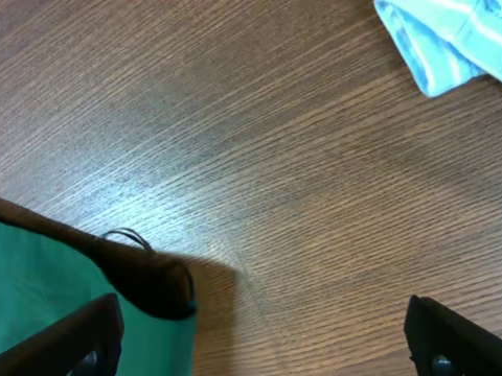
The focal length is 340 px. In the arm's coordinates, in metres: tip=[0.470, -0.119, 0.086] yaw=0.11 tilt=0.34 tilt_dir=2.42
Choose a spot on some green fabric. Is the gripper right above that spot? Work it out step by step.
Green fabric: pixel (18, 280)
Where the gripper would land: (312, 220)
Gap right in the picture ≈ -0.219 m
Gap up in the picture ≈ -0.063 m
Picture right, in the arm's axes = (cos(yaw), sin(yaw)) = (cos(0.11), sin(0.11)) = (0.994, 0.110)
Picture up, in the arm's axes = (-sin(yaw), cos(yaw)) = (-0.110, 0.994)
Move = gap right × picture right + gap up × picture up = -0.219 × (0.994, 0.110) + (-0.063) × (-0.110, 0.994) = (-0.211, -0.087) m
New position = tip + move = (0.470, -0.119) + (-0.211, -0.087) = (0.259, -0.206) m
Distance to move = √((-0.211)² + (-0.087)²) = 0.228 m
Lined up (within 0.02 m)? 0.228 ≥ 0.02, so no
